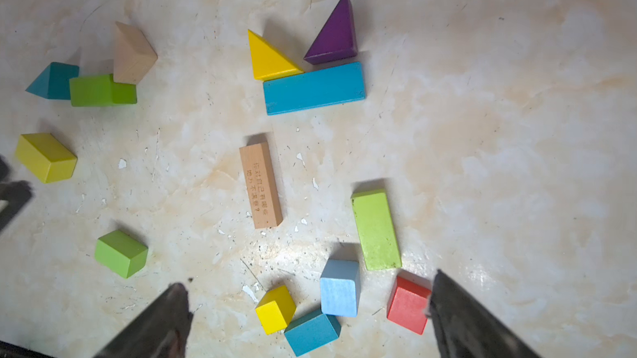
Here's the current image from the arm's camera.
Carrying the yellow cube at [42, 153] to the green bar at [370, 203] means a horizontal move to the right in the frame.
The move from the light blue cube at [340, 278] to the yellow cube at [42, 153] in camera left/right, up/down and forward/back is 34 centimeters to the left, 9 centimeters up and 9 centimeters forward.
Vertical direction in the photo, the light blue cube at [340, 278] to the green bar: up.
